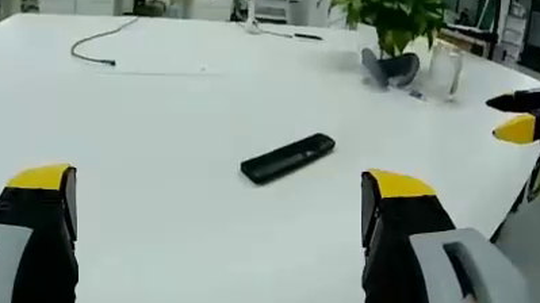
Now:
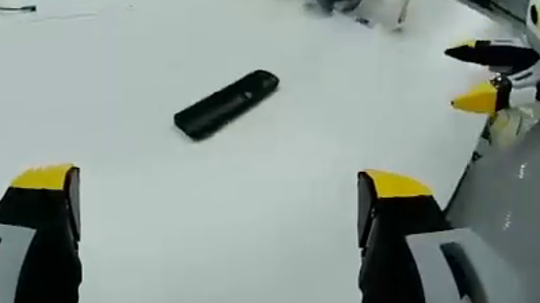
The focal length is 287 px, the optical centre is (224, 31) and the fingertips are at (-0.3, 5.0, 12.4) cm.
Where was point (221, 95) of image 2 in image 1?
[283, 151]
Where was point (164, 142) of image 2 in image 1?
[230, 185]
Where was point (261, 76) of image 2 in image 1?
[320, 139]
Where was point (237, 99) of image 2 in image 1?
[298, 155]
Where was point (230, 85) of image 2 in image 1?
[292, 144]
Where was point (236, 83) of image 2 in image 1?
[297, 142]
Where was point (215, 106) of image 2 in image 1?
[278, 159]
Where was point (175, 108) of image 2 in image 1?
[241, 158]
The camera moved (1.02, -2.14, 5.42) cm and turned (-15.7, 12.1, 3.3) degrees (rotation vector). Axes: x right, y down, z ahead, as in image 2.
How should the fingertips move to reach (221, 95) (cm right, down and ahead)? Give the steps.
Match in image 1: (283, 151)
Lens distortion: too large to triangulate
Depth ≈ 33.1 cm
Right of the camera ≈ -0.3 cm
Down from the camera ≈ 7.6 cm
From the fingertips = (right, down, depth) − fingertips = (-0.3, 7.6, 33.1) − (-0.3, 5.0, 12.4) = (0.0, 2.6, 20.7) cm
Between the fingers? no
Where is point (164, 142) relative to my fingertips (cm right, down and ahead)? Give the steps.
Match in image 1: (230, 185)
Lens distortion: too large to triangulate
Depth ≈ 26.8 cm
Right of the camera ≈ -6.0 cm
Down from the camera ≈ 11.2 cm
From the fingertips = (right, down, depth) − fingertips = (-6.0, 11.2, 26.8) − (-0.3, 5.0, 12.4) = (-5.7, 6.2, 14.4) cm
Between the fingers? no
